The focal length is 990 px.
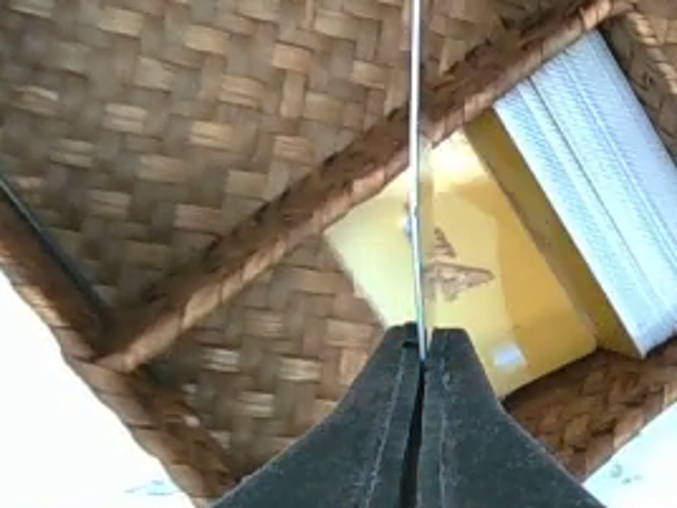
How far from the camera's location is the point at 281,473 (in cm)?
9.2

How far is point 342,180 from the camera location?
0.827 feet

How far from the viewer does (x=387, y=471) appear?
9.1 cm

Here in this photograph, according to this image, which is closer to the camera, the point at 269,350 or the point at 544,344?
the point at 544,344

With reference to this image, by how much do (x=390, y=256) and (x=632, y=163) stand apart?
0.079 meters

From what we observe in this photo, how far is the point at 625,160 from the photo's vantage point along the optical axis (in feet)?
0.848

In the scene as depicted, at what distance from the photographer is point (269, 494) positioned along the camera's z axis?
8.7cm

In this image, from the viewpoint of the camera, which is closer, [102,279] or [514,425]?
[514,425]

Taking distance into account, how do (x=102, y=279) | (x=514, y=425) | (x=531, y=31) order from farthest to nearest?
(x=102, y=279), (x=531, y=31), (x=514, y=425)

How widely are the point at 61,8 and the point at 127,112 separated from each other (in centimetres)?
3.3

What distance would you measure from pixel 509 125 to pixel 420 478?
17.4 centimetres

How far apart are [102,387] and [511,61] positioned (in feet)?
0.407

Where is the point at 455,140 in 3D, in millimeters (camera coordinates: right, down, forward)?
(32, -31, 269)

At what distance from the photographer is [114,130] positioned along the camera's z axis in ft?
0.952

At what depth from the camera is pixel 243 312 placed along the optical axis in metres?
0.301

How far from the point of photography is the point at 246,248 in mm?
251

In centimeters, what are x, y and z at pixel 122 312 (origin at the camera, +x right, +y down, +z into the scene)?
(-5.8, 1.6, 28.2)

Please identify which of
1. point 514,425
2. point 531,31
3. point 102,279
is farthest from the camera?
point 102,279

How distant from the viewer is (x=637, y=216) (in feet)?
0.855

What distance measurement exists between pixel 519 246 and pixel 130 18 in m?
0.127

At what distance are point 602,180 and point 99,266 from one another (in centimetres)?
14.4

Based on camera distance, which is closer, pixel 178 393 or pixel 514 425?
pixel 514 425

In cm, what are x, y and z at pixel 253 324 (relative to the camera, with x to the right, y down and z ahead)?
(-2.4, 2.1, 30.1)
